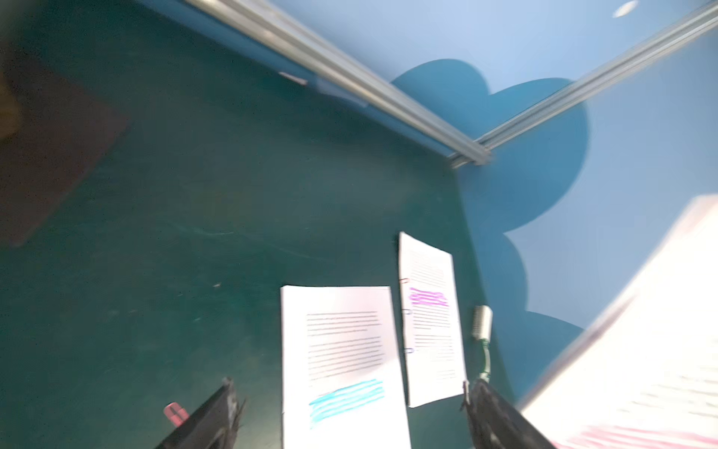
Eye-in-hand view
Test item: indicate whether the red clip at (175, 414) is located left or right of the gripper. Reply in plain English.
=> For alignment with the red clip at (175, 414), the direction of travel is left.
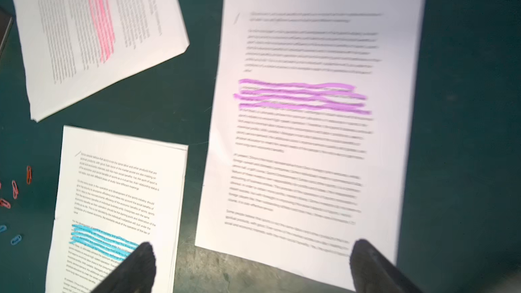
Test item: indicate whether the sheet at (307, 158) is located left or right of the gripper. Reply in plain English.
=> For alignment with the sheet at (307, 158), the direction of travel is right.
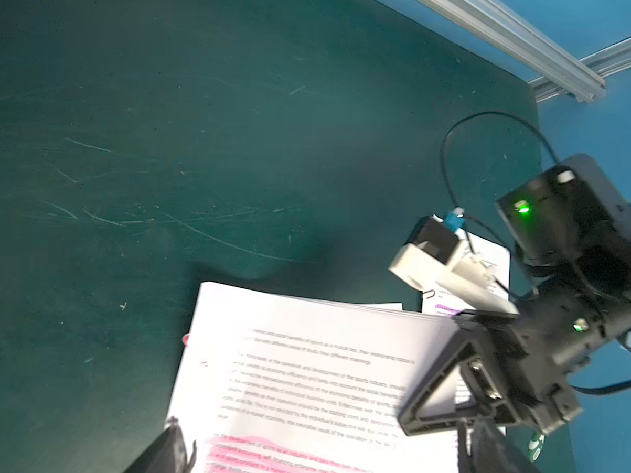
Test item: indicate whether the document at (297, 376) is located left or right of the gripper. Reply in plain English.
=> For alignment with the document at (297, 376), the direction of travel is left.
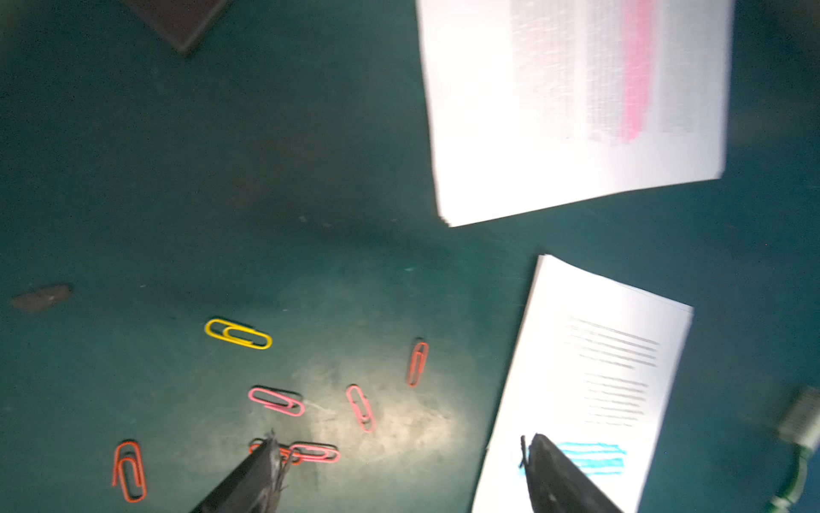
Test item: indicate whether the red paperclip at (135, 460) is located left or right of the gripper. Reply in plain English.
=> For alignment with the red paperclip at (135, 460), the direction of travel is left.
